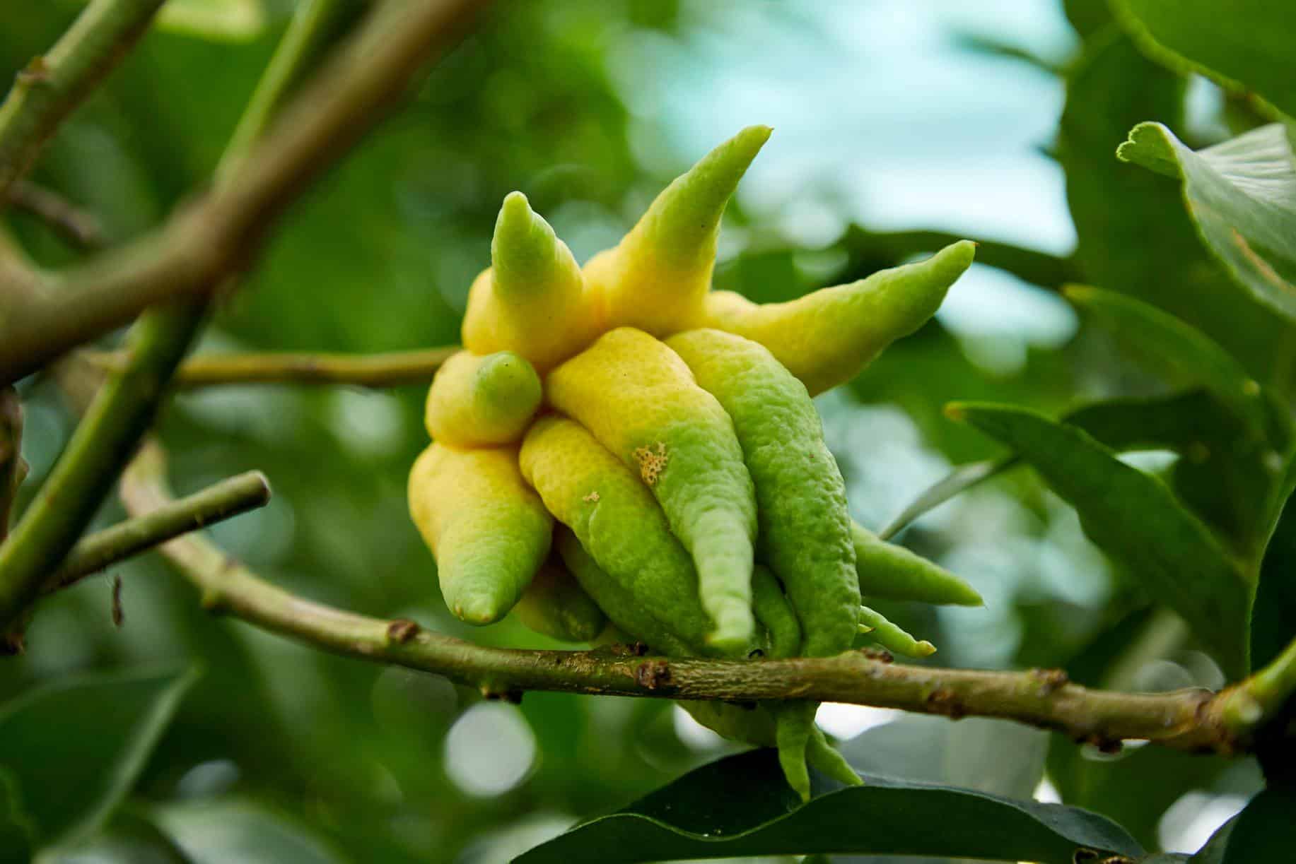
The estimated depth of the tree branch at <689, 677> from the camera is 333 millimeters.
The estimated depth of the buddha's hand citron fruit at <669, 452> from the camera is 341 millimeters.
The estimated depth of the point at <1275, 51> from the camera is 383 millimeters.
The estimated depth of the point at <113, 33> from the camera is 418 millimeters.
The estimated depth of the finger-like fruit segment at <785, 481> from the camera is 339 millimeters.
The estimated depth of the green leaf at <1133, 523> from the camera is 416 millimeters.
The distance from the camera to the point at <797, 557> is 334 millimeters.
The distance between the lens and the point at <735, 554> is 317 millimeters.
